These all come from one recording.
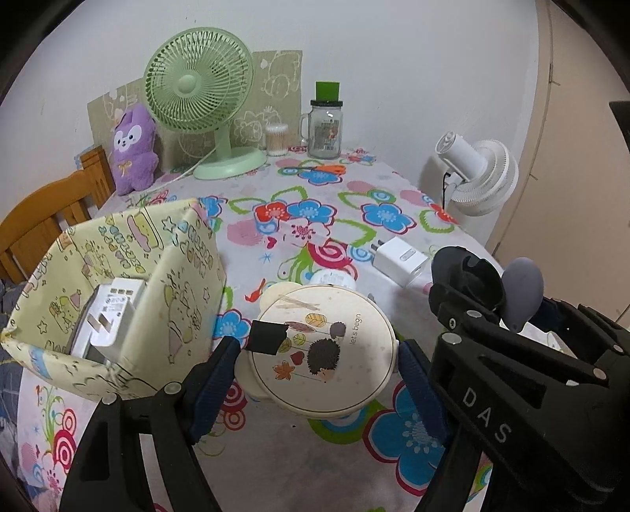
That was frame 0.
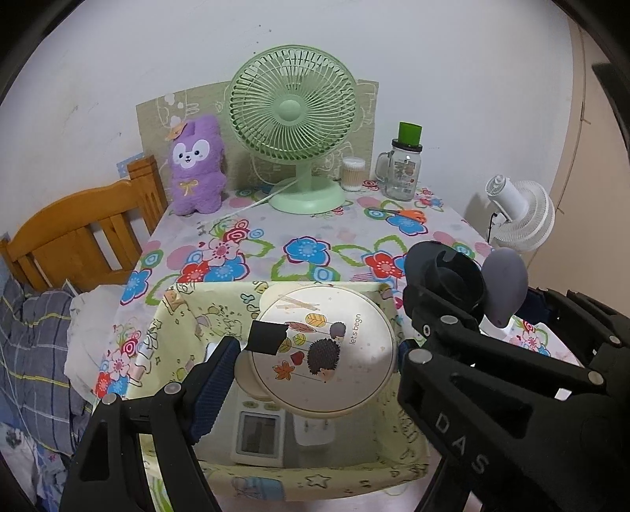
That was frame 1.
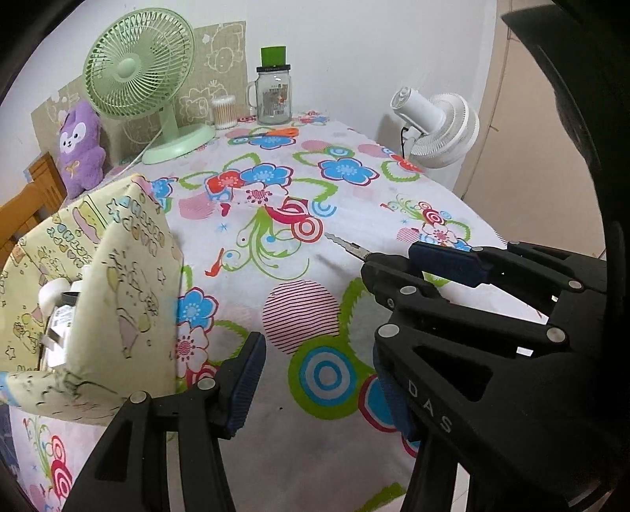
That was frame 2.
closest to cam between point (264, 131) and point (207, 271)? point (207, 271)
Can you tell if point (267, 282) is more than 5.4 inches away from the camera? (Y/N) Y
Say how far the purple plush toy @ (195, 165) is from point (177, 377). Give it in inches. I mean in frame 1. 16.6
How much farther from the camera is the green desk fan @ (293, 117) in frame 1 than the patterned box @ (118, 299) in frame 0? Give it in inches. 6.5
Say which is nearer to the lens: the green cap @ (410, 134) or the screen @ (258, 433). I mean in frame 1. screen
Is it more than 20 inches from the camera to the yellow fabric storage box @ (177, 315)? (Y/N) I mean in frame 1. N
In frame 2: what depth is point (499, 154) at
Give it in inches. 30.8
